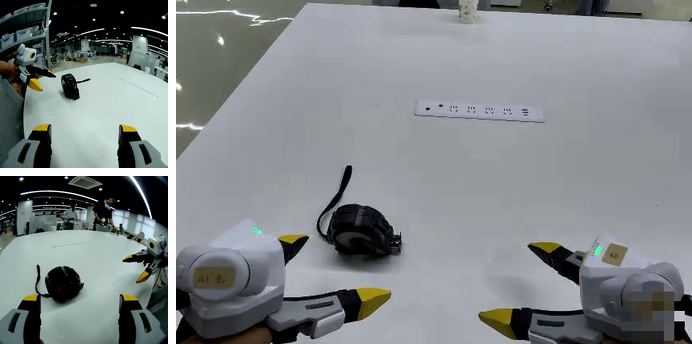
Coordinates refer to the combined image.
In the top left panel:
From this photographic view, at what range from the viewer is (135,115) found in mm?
190

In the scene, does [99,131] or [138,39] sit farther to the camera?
[138,39]

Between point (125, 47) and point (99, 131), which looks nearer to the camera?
point (99, 131)

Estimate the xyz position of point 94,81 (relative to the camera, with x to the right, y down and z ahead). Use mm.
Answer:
(61, -18, 434)

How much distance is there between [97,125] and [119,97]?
0.165m

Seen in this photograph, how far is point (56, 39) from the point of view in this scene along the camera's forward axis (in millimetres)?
4905

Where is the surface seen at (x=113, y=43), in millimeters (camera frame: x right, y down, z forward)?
(2217, -3138, 4810)

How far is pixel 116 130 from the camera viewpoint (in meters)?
0.157

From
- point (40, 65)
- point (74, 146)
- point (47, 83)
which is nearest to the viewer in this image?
point (74, 146)

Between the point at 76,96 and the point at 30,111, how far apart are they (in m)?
0.196

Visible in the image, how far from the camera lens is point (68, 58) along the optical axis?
5.100 m

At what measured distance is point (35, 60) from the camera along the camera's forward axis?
92.2 centimetres

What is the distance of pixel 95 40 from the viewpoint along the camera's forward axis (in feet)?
16.496

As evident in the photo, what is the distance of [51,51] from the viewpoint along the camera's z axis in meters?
4.845

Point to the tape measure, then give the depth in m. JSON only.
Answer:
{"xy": [70, 86], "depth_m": 0.274}

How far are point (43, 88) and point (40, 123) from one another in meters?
0.243

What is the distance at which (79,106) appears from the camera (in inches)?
9.72

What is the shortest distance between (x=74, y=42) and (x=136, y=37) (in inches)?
181.82
